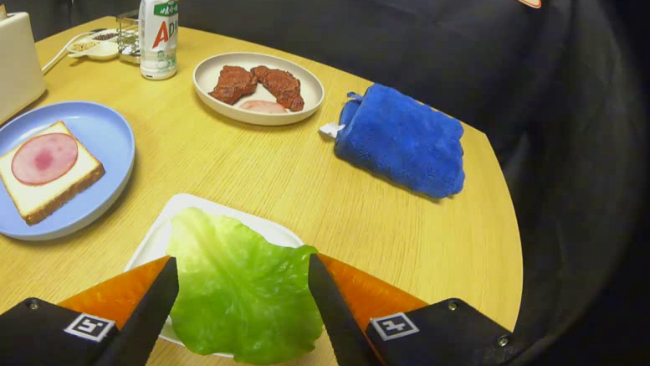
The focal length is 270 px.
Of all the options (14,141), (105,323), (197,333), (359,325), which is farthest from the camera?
(14,141)

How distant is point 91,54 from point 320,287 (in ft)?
1.944

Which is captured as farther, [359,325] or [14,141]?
[14,141]

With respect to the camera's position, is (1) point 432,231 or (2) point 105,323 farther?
(1) point 432,231

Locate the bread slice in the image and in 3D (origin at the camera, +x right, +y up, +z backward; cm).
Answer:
(79, 170), at (-22.4, 0.6, -17.9)

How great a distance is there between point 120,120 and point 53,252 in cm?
18.5

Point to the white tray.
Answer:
(147, 244)

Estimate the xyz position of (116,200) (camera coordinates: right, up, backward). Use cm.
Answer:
(-18.9, -2.5, -20.1)

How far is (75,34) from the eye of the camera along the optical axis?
0.381 m

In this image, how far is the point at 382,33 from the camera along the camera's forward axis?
554 mm

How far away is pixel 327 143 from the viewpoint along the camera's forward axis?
382 millimetres

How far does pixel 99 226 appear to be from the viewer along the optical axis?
0.176 metres

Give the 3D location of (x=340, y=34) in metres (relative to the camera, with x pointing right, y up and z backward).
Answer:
(0.061, 0.398, -0.571)

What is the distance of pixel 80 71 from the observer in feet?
1.014

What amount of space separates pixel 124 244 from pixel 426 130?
378 millimetres

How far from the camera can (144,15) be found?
0.254 metres

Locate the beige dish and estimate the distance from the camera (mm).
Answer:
(309, 85), 436 mm

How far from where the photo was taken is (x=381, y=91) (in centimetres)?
37.6

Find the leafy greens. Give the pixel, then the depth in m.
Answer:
(241, 288), 0.146 m

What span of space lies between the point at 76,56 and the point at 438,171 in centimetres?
67.3

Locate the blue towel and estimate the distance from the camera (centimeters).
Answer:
(401, 141), 34.1 centimeters

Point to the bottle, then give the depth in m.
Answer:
(158, 28), 0.277 m

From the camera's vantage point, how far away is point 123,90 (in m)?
0.315
